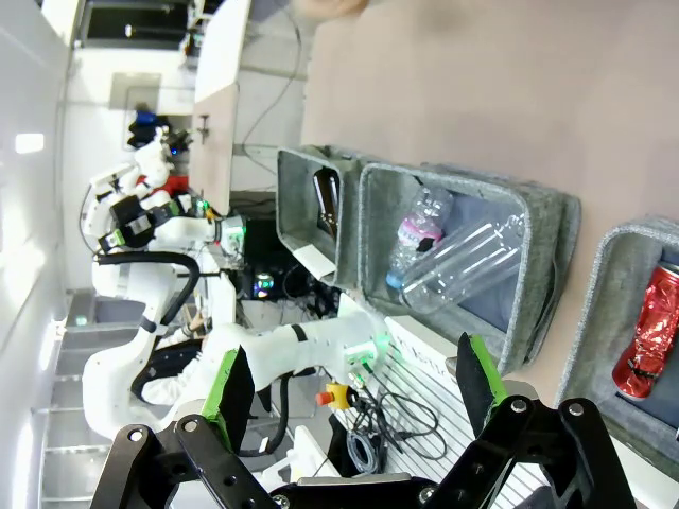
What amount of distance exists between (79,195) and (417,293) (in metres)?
5.586

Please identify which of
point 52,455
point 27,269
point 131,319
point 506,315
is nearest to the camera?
point 506,315

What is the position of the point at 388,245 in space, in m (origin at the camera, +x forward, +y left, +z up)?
(0.614, -0.078, 0.028)

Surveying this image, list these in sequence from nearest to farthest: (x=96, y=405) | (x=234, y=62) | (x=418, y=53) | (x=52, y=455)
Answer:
(x=418, y=53), (x=96, y=405), (x=234, y=62), (x=52, y=455)

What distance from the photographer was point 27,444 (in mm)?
2185

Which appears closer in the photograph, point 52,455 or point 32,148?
point 52,455

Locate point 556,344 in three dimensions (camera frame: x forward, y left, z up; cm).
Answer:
(40.5, -25.8, -9.6)

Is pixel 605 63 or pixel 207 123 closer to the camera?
pixel 605 63

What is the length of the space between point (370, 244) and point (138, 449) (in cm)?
52.1

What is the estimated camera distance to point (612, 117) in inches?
12.64

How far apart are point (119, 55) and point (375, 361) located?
547.6cm

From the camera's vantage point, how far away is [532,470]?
1.847 ft

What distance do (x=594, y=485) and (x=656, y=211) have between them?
35.7 centimetres

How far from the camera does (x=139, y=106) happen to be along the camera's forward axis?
4.598 meters

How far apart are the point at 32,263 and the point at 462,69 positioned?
14.406 feet

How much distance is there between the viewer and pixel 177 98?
482.0 cm

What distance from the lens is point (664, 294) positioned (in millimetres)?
258

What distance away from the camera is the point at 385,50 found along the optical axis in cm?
65.0

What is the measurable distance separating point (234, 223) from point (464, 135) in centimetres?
147.7

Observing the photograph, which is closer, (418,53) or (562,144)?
(562,144)

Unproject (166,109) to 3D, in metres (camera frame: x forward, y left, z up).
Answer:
(4.800, 2.443, 2.161)

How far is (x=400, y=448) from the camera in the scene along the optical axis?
0.869 metres

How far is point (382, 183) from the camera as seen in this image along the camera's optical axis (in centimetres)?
56.7
